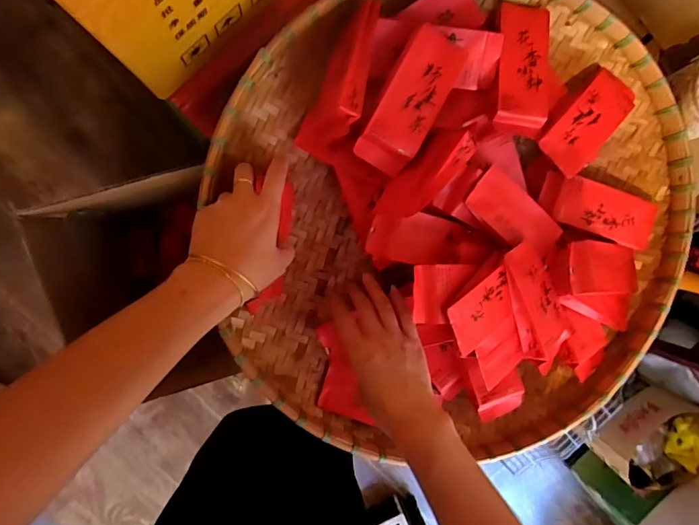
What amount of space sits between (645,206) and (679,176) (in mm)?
46

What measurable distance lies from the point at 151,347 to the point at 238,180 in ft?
0.542

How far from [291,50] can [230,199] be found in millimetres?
191

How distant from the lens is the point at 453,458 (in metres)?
0.383

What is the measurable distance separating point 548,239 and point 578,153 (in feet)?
0.318

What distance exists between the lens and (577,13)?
1.618 ft

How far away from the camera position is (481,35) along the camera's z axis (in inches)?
18.13

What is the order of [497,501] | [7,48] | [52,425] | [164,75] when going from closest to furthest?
1. [52,425]
2. [497,501]
3. [164,75]
4. [7,48]

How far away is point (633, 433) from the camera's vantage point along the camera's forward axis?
102.9 centimetres

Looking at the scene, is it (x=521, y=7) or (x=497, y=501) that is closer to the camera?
(x=497, y=501)

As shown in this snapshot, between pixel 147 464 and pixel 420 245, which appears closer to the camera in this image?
pixel 420 245

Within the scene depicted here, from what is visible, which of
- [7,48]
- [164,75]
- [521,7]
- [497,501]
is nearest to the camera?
[497,501]

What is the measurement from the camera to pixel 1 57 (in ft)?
3.504

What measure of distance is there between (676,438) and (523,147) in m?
0.902

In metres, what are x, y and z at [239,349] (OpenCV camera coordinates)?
(-0.107, 0.084, 0.443)

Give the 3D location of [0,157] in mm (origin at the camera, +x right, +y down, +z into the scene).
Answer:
(-813, -244, 1062)

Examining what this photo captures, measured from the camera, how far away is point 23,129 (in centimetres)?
106.9

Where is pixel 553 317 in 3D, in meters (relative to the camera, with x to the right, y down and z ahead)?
(0.212, 0.057, 0.476)

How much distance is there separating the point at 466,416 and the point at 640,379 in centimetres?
83.1

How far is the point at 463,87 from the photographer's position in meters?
0.481

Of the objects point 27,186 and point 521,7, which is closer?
point 521,7

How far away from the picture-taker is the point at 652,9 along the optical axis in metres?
0.535

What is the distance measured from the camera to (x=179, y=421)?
112.2 cm
